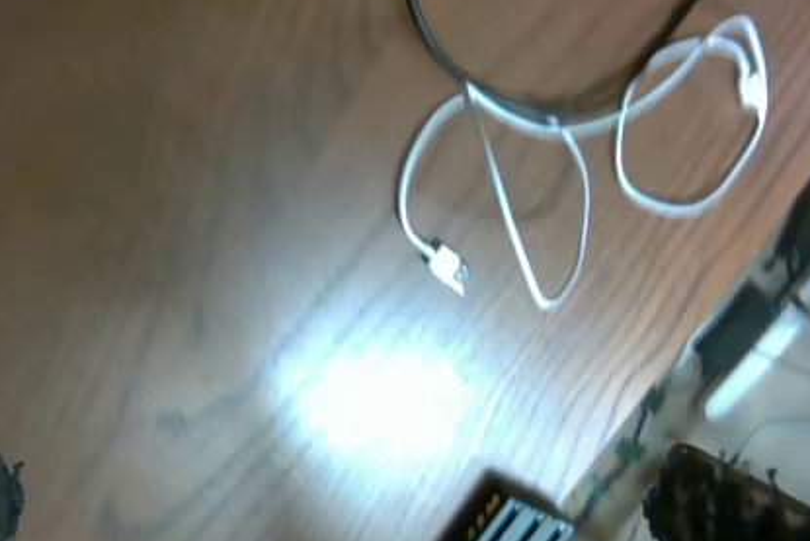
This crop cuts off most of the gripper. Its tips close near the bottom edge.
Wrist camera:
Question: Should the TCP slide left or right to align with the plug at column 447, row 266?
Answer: right

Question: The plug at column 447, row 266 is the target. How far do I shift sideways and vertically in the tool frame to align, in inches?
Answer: 2.6 in to the right; 2.4 in down

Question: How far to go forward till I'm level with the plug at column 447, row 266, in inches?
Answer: 9.6 in

